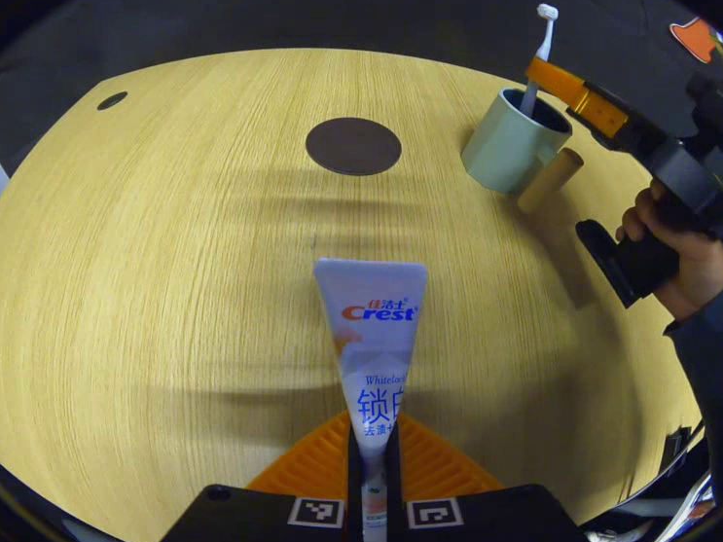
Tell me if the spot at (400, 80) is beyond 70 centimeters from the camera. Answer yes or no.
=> no
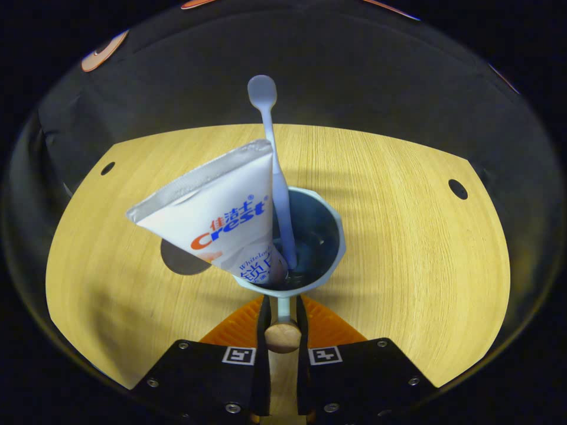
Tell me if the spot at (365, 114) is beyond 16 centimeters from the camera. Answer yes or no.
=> yes
